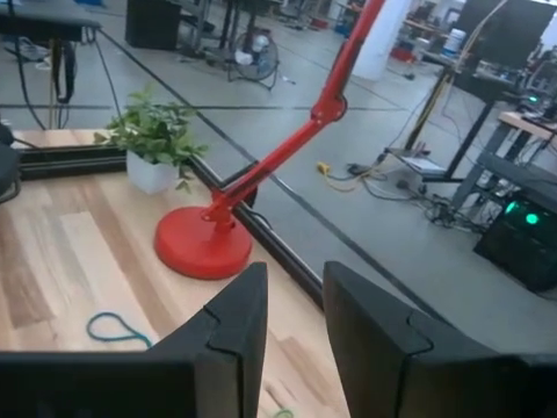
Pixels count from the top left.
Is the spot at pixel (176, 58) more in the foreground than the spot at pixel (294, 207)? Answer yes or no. No.
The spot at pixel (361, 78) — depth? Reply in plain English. The image puts the spot at pixel (361, 78) at a depth of 5.49 m.
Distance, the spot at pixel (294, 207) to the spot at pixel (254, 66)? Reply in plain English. As the crow flies, the spot at pixel (294, 207) to the spot at pixel (254, 66) is 2.85 m.
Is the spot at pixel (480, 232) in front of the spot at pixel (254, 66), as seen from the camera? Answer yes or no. Yes.
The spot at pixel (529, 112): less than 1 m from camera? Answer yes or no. No.
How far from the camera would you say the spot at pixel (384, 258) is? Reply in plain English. The spot at pixel (384, 258) is at a depth of 2.28 m.
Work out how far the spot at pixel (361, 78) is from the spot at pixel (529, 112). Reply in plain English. The distance separating the spot at pixel (361, 78) and the spot at pixel (529, 112) is roughly 3.16 m.
